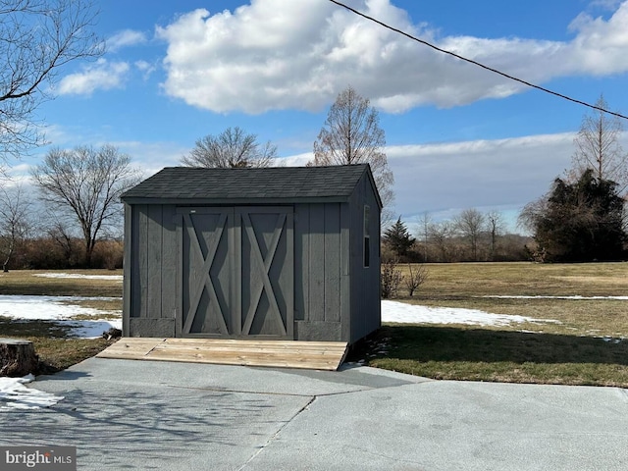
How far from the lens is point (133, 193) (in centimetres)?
858

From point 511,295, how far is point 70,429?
18.4 m

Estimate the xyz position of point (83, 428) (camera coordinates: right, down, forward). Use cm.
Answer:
(-191, 160, 467)

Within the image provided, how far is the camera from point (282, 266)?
821 centimetres

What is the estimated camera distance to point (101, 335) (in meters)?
9.60

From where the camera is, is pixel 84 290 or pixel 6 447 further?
pixel 84 290

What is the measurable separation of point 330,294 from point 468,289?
16.4 m

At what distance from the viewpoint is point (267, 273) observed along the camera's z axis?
820 cm

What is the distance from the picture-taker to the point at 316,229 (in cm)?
816

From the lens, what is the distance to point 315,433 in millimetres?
4609

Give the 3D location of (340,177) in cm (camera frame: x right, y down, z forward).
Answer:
(42, -90, 873)

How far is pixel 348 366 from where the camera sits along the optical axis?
287 inches

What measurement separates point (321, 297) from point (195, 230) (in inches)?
84.6

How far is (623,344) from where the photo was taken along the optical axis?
8688mm

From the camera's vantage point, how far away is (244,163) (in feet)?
131

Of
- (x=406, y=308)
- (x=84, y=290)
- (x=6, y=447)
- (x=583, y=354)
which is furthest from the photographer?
(x=84, y=290)

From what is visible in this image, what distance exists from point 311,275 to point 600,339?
5074mm

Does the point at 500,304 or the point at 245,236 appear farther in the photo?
the point at 500,304

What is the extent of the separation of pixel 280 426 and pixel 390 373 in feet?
8.10

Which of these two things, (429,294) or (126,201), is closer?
(126,201)

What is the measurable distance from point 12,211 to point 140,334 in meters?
33.4

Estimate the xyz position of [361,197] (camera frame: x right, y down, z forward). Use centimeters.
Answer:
(76, -61, 905)

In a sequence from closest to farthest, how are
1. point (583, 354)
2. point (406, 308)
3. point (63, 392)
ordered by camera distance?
point (63, 392), point (583, 354), point (406, 308)
